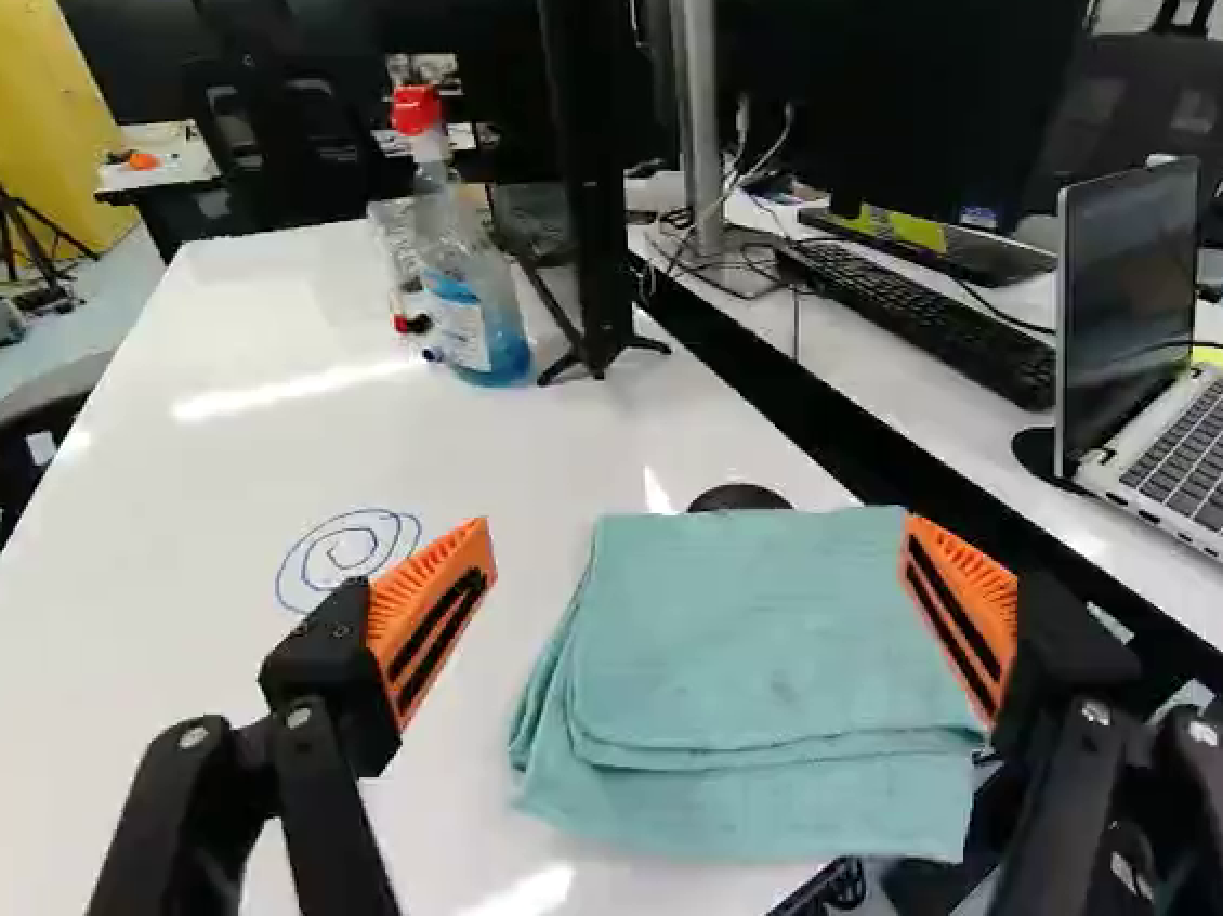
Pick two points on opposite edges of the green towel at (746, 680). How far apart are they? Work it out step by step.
Actual size ≈ 19.3 cm
Edge pixels: (746, 514), (746, 858)
Apparent size = 858 - 514 = 344 px
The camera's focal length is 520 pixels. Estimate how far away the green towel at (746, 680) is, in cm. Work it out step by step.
Depth = focal length * actual size / apparent size = 520 * 19.3 / 344 = 29.2 cm
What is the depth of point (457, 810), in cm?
23.8
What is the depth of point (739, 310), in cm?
68.3
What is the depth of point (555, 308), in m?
0.556
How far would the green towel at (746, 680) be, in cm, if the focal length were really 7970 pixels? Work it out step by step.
Depth = focal length * actual size / apparent size = 7970 * 19.3 / 344 = 447.2 cm
